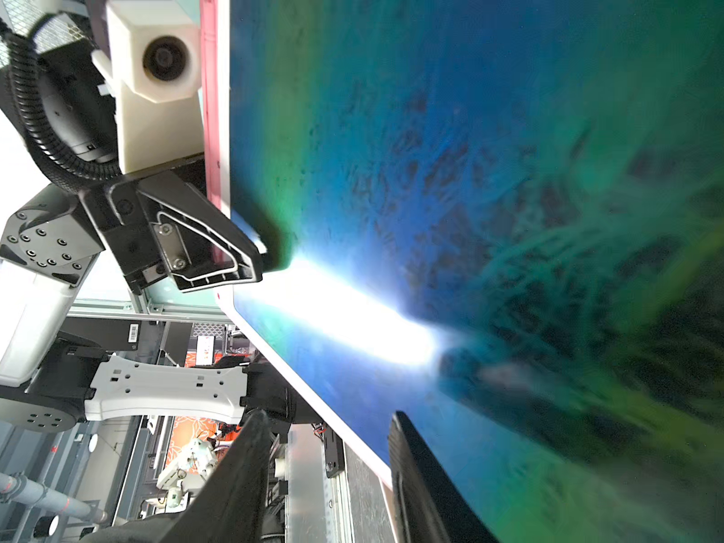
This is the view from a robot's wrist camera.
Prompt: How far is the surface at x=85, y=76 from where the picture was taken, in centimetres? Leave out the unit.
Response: 17.0

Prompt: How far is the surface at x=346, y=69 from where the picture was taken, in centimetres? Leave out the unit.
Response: 8.5

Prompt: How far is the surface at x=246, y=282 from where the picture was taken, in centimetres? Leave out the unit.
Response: 14.7

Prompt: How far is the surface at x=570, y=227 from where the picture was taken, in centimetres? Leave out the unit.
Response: 6.7

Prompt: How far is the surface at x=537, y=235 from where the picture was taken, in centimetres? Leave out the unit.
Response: 7.2

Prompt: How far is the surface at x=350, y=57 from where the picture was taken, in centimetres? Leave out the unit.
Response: 8.5

